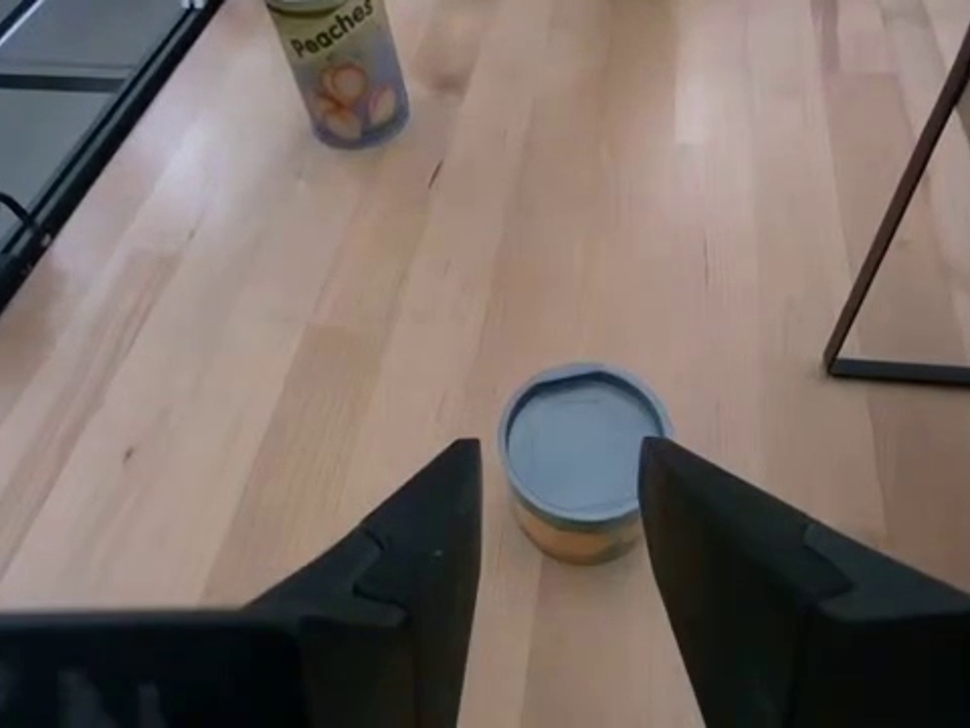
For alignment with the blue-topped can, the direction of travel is right.
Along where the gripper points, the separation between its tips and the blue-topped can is 12 cm.
